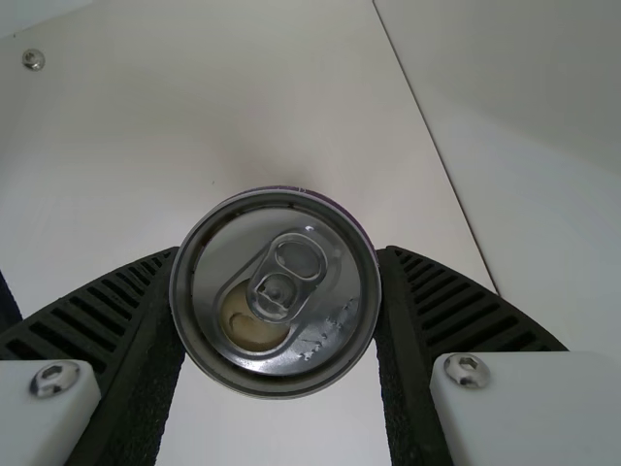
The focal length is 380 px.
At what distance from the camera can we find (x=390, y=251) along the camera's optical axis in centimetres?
11.5

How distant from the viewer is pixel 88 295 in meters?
0.088

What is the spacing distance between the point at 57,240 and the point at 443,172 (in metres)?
0.260

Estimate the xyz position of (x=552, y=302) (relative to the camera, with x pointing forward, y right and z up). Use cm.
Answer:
(25.6, 16.4, -4.7)

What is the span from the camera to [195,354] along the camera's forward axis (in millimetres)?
94

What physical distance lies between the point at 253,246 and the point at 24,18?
25.8 centimetres

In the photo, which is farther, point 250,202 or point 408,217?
point 408,217

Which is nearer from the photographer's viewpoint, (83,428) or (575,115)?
(83,428)

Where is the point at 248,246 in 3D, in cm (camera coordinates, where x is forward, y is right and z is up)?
(9.7, -1.6, -0.3)

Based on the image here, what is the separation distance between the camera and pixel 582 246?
252 mm

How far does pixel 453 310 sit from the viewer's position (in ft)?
0.285

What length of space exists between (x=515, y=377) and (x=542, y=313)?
233 millimetres

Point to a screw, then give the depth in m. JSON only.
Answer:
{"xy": [34, 59], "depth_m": 0.243}

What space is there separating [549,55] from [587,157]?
7.1 cm

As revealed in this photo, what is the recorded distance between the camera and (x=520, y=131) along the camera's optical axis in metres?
0.248

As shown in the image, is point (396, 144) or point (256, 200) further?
point (396, 144)

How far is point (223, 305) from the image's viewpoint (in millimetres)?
96

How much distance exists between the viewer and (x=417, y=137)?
0.257 metres

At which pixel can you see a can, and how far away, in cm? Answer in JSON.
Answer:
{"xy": [326, 326], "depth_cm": 9.6}
